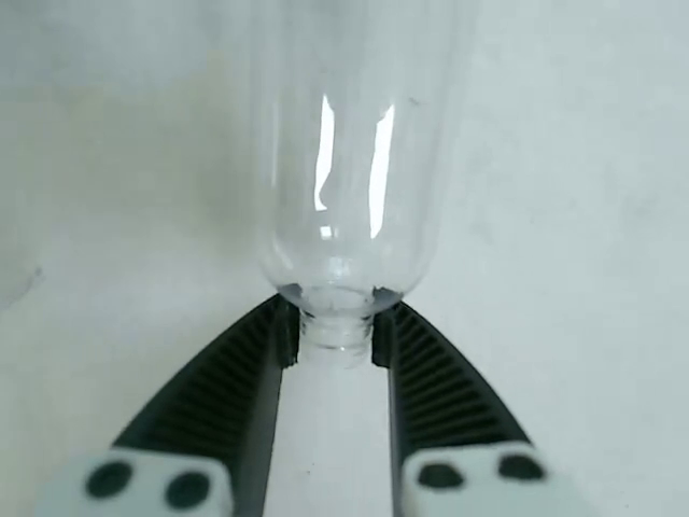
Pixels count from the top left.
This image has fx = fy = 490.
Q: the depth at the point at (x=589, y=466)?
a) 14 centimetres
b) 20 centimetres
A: b
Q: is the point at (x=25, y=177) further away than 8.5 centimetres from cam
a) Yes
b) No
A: a
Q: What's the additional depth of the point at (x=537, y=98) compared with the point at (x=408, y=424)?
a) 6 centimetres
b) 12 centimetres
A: a
